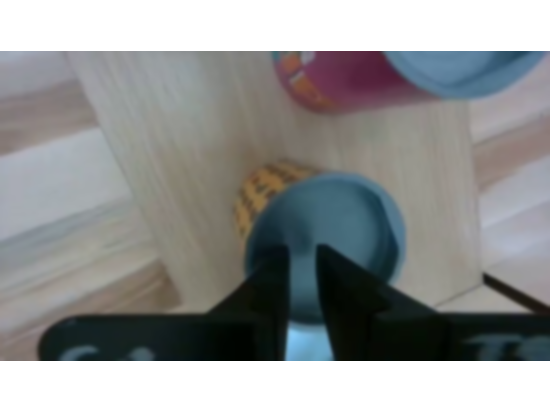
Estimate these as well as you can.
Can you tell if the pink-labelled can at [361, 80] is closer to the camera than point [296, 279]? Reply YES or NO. YES
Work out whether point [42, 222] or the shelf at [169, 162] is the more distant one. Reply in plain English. Of point [42, 222] and the shelf at [169, 162], the one with the larger depth is point [42, 222].
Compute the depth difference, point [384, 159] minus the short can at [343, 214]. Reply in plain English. Point [384, 159] is farther from the camera than the short can at [343, 214] by 0.048 metres.
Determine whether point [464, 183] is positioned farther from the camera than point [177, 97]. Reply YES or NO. YES
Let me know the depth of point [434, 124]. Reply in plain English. From where the picture was taken, point [434, 124] is about 0.166 metres away.
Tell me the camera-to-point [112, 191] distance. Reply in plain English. The z-distance from the camera to point [112, 191] is 0.177 metres.
